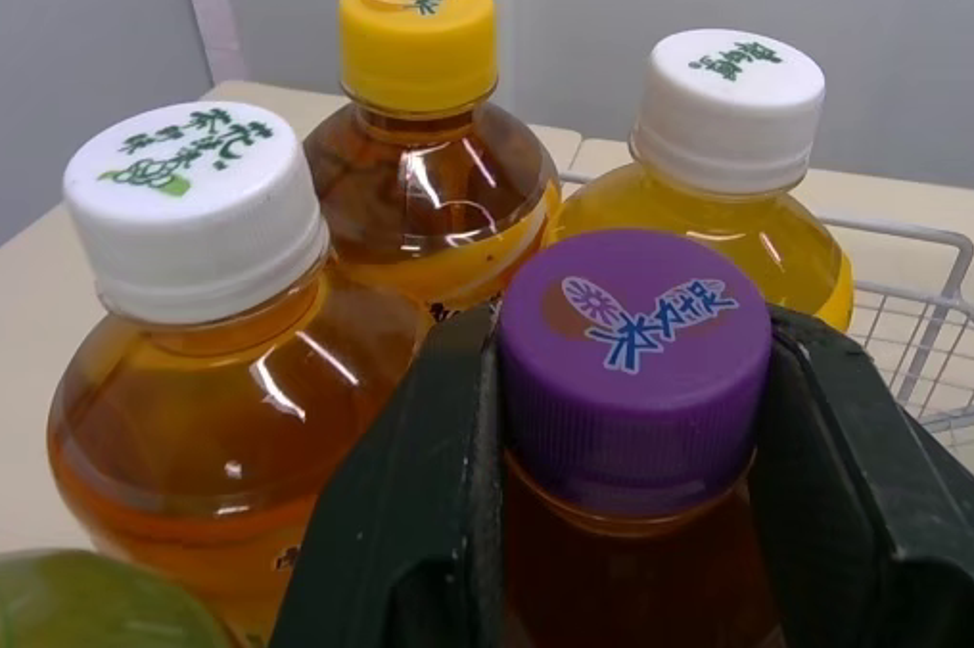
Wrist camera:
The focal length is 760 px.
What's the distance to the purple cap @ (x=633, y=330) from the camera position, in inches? 3.2 inches
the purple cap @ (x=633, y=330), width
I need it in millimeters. 28 millimeters
